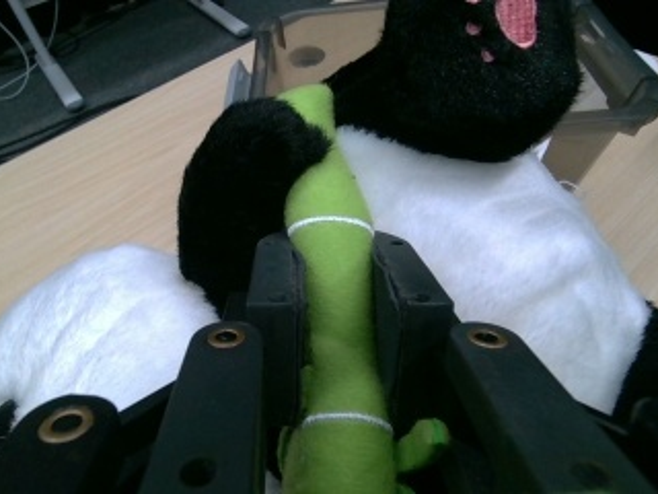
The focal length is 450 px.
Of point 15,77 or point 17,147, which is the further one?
point 15,77

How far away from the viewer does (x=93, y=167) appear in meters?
0.437

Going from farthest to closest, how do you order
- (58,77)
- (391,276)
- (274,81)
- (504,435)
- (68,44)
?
1. (68,44)
2. (58,77)
3. (274,81)
4. (391,276)
5. (504,435)

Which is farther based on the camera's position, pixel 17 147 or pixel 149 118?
pixel 17 147

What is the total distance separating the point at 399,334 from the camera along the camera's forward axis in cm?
7.6

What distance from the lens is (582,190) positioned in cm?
39.5

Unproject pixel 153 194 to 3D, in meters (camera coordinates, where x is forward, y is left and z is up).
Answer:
(0.409, 0.166, 0.050)

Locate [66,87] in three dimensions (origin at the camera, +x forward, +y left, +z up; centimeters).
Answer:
(165.4, 102.3, 62.3)

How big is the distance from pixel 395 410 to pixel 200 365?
3.7cm

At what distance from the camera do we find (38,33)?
1858 millimetres

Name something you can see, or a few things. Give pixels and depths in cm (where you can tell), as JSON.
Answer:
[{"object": "plush", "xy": [492, 237]}, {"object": "green bamboo stalk", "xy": [336, 309], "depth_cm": 8.7}]

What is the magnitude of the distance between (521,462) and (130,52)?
2.231 metres

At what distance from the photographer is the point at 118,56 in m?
1.875

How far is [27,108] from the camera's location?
1662 mm

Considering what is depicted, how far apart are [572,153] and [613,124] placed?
2.9 cm

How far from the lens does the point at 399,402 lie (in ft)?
0.259

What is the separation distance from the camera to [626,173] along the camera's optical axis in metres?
0.406

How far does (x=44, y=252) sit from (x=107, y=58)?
73.17 inches
